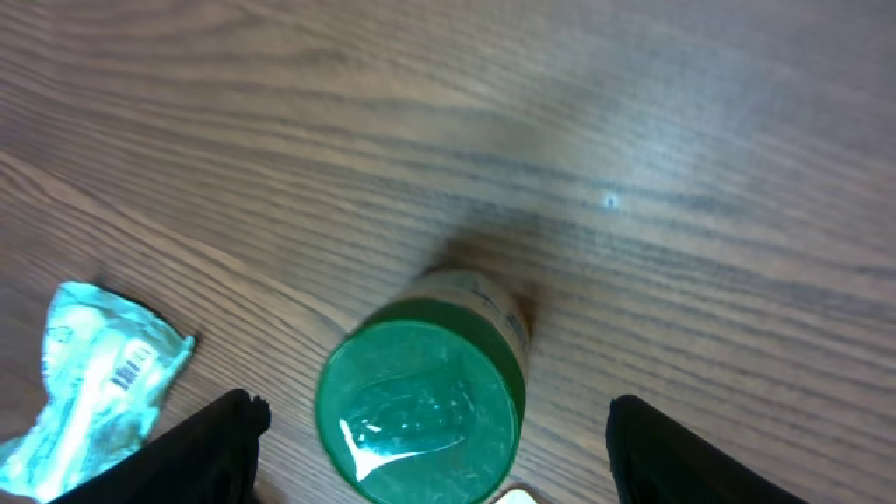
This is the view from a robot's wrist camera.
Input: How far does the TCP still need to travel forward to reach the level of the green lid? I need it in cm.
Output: approximately 3.4 centimeters
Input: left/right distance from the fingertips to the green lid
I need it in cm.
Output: left 0.7 centimeters
